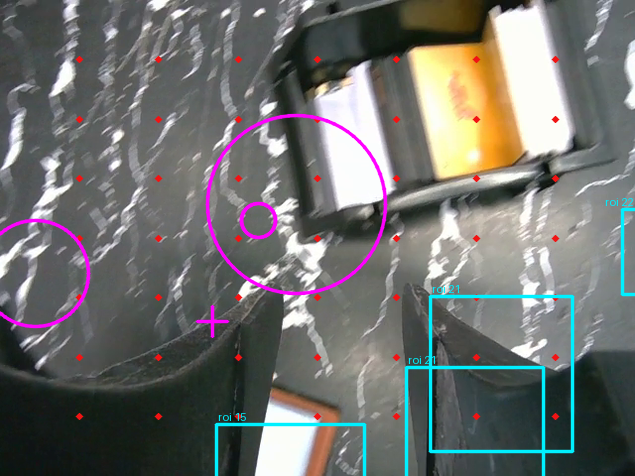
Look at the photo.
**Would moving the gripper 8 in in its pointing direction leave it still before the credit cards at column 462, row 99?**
Nope.

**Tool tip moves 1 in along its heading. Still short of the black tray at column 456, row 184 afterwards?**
Yep.

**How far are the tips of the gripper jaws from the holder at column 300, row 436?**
7.7 in.

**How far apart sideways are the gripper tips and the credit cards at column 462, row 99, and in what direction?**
Right by 3.0 in.

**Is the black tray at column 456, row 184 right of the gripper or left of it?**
Right.

